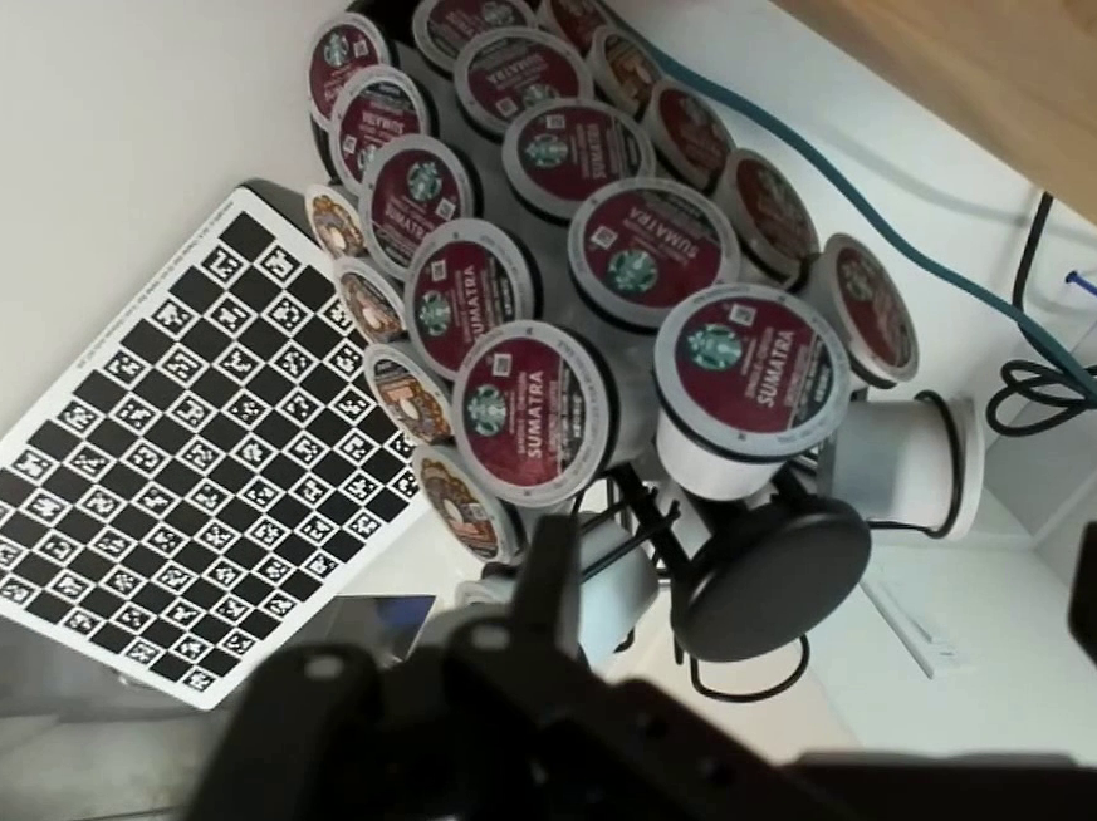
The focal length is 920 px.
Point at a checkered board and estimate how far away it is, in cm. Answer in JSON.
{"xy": [190, 491], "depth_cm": 53.5}
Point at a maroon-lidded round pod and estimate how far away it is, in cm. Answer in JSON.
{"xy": [420, 192], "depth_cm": 31.3}
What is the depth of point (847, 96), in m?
0.585
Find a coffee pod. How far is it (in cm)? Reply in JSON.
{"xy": [749, 359], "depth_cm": 22.8}
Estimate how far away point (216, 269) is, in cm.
47.7
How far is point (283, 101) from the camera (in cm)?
44.4
